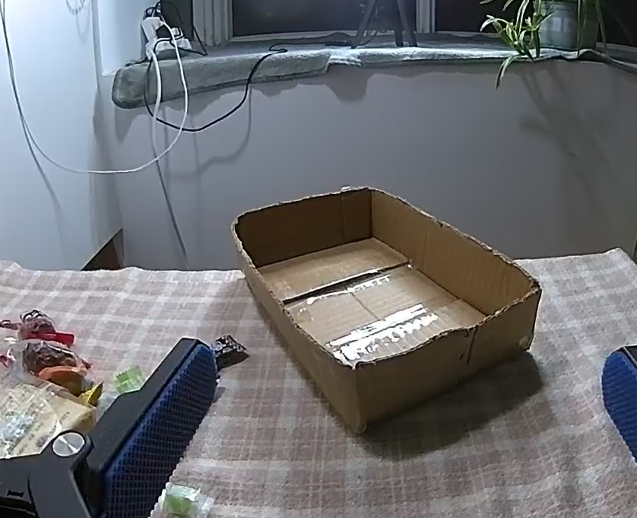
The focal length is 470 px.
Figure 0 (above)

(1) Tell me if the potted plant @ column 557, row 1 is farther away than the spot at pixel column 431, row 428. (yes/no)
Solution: Yes
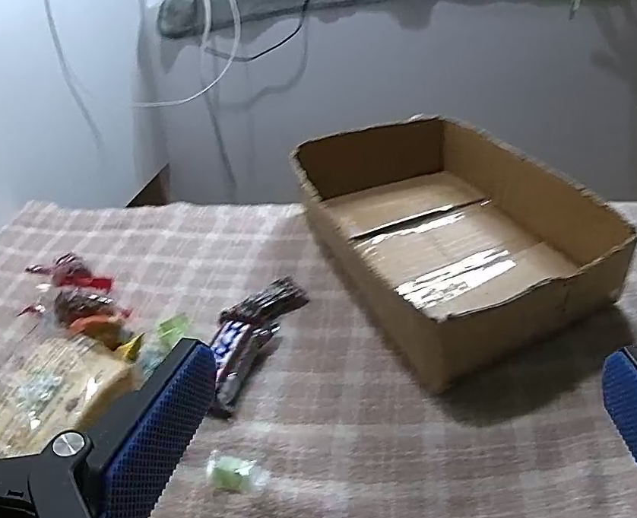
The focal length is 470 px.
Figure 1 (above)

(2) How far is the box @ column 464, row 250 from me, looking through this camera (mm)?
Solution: 353 mm
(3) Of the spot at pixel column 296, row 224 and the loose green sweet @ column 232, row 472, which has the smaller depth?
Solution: The loose green sweet @ column 232, row 472
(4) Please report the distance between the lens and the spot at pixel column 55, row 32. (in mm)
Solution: 531 mm
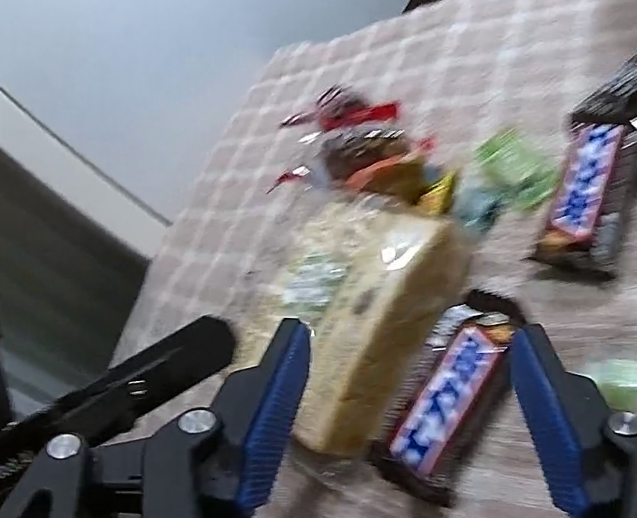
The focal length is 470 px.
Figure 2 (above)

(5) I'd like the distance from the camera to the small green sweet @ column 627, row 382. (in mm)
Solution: 122 mm
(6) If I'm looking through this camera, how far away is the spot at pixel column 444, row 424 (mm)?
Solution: 143 mm
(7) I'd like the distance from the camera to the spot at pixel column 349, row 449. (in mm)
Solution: 169 mm
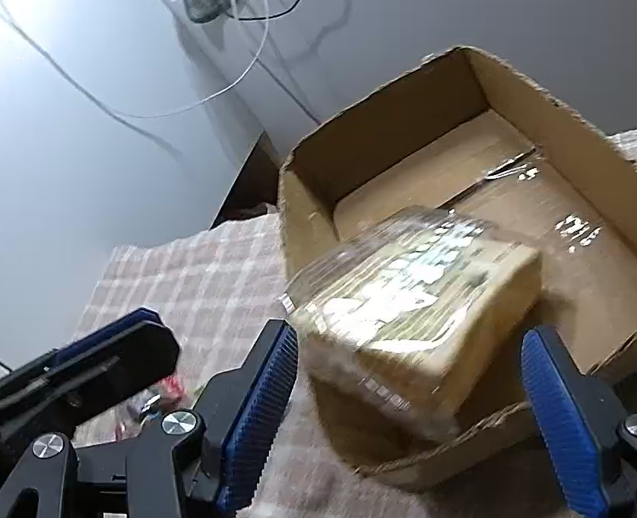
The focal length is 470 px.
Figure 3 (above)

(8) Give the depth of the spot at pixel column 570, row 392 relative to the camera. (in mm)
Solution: 81 mm
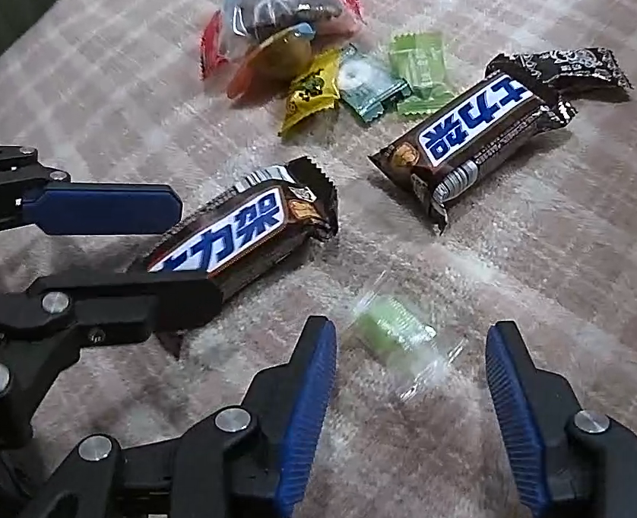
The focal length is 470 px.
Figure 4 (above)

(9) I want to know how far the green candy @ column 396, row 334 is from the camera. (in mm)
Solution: 140 mm
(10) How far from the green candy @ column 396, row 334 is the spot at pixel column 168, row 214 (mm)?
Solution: 89 mm
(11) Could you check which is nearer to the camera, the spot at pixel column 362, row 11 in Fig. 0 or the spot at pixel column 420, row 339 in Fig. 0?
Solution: The spot at pixel column 420, row 339 in Fig. 0
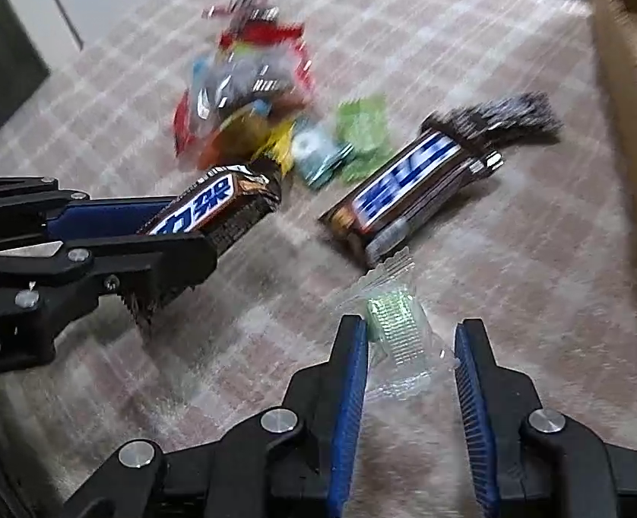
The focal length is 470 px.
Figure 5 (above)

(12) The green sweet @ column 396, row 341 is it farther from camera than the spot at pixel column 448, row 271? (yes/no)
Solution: No
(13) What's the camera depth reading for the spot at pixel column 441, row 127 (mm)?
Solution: 196 mm
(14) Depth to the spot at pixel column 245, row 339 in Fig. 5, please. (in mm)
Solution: 183 mm
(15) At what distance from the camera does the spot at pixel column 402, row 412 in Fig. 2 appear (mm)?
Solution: 155 mm
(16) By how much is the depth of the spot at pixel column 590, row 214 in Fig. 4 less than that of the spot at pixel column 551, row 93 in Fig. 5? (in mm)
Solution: 65 mm
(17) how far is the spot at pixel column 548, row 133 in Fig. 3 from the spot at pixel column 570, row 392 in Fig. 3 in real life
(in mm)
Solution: 212 mm
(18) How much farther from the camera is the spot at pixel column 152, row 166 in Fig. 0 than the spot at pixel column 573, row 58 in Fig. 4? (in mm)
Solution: 695 mm
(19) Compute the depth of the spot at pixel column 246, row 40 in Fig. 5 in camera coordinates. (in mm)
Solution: 264 mm
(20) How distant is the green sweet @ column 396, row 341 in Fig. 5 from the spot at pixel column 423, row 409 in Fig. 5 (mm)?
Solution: 30 mm
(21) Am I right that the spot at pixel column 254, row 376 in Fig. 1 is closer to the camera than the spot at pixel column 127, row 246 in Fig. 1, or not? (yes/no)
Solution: Yes
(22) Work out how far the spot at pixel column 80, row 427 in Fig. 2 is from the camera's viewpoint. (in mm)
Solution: 113 mm
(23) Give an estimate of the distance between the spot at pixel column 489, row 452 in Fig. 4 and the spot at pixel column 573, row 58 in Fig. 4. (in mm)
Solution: 160 mm
